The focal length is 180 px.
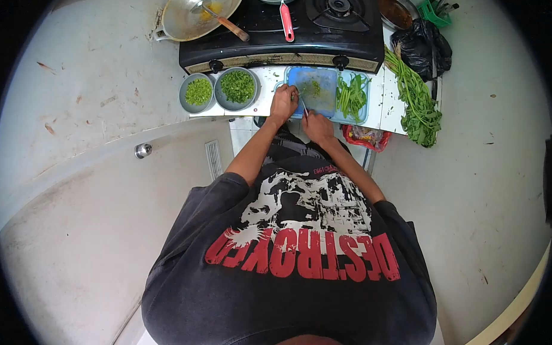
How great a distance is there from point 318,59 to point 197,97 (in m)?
0.476

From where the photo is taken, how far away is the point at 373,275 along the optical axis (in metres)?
0.185

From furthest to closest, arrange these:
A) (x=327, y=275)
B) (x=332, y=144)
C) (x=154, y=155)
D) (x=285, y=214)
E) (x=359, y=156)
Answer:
(x=359, y=156) → (x=154, y=155) → (x=332, y=144) → (x=285, y=214) → (x=327, y=275)

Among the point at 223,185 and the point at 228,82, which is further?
the point at 228,82

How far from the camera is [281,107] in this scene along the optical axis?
531mm

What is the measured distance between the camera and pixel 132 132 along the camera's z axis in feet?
1.401

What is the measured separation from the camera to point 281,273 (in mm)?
193

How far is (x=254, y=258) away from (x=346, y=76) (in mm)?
639

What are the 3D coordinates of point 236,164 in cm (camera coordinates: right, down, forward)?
(-8.8, -1.8, 41.1)

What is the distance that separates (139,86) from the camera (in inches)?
15.99

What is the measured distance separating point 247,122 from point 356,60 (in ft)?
3.715

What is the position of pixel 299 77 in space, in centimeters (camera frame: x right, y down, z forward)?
(8.0, -32.9, 57.1)

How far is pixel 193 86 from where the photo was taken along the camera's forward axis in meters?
0.619

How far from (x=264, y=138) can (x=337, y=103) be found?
31.3 centimetres

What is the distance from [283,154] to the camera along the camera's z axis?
23.02 inches

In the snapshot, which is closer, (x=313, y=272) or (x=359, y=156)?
(x=313, y=272)

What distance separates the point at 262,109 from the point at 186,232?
0.538 meters

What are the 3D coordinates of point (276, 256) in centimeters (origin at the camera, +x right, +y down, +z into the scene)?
(0.1, 10.6, 21.7)

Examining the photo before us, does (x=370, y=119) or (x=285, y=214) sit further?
(x=370, y=119)

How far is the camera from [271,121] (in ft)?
1.712

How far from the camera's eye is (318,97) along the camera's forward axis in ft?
1.947

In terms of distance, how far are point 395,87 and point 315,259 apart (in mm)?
688

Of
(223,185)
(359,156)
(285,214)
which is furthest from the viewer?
(359,156)
